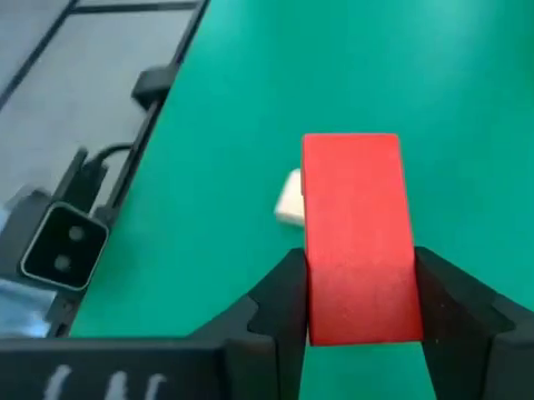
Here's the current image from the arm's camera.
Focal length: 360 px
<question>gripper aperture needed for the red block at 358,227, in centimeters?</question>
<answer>Looks like 3.0 cm.</answer>
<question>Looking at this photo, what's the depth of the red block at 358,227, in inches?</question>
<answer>Roughly 4.0 in.</answer>
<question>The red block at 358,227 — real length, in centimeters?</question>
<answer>close to 6.3 cm</answer>
